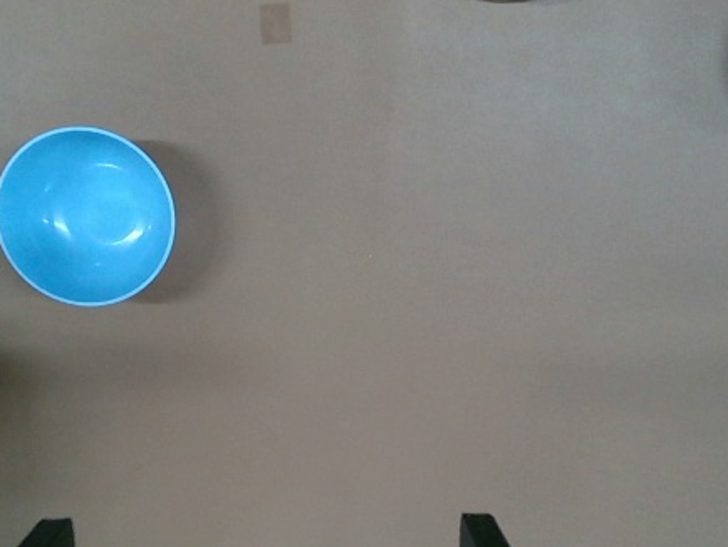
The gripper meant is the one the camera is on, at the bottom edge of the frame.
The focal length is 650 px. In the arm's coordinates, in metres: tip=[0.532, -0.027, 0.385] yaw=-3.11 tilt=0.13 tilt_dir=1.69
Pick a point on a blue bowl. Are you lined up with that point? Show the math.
Blue bowl: at (84, 215)
Where the gripper would land: (293, 255)
Error right in the picture ≈ -0.169 m
Error up in the picture ≈ 0.039 m
Picture right, in the arm's axes = (cos(yaw), sin(yaw)) = (cos(-3.11), sin(-3.11)) = (-1.000, -0.032)
Picture up, in the arm's axes = (-sin(yaw), cos(yaw)) = (0.032, -1.000)
Move = error right · picture right + error up · picture up = -0.169 · (-1.000, -0.032) + 0.039 · (0.032, -1.000) = (0.170, -0.034) m
Target = tip + move = (0.532, -0.027) + (0.170, -0.034) = (0.702, -0.061) m
Length of the move = √(0.170² + (-0.034)²) = 0.173 m
Lined up (within 0.02 m)? 0.173 ≥ 0.02, so no
